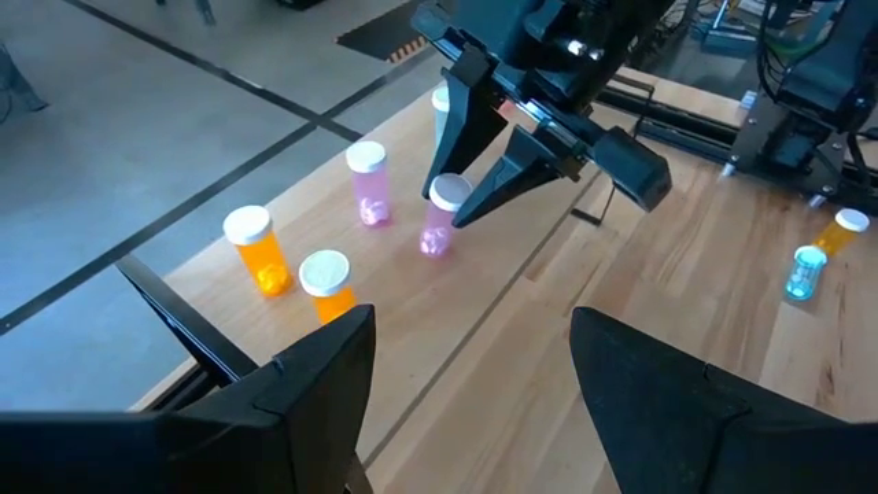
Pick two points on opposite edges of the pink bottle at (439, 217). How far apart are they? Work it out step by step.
True span ~ 6.1 cm
Edge pixels: (425, 254), (456, 175)
Span in the image = sqrt((456 - 425)**2 + (254 - 175)**2) = 85 px
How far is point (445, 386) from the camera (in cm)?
40.8
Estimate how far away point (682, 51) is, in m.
2.363
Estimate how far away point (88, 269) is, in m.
1.587
